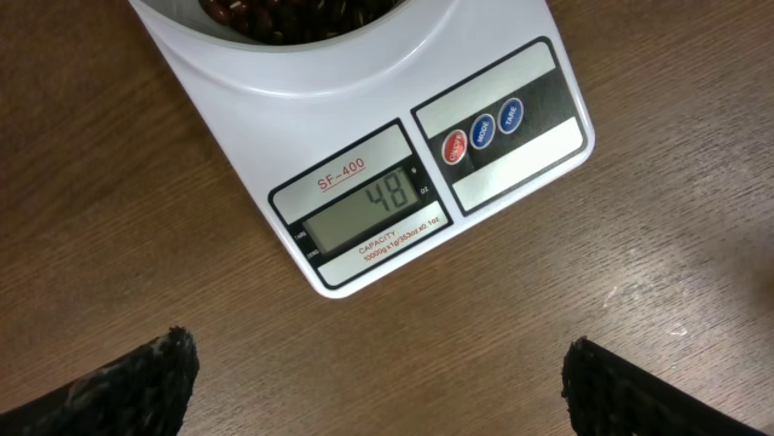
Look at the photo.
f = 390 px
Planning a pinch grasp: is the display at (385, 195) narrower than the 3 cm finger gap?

Yep.

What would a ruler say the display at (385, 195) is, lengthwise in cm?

Based on the photo, the length of the display at (385, 195) is estimated at 5.2 cm.

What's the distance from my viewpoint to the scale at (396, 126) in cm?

The scale at (396, 126) has a depth from the camera of 17.2 cm.

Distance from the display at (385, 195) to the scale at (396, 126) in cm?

The estimated distance from the display at (385, 195) to the scale at (396, 126) is 3.1 cm.

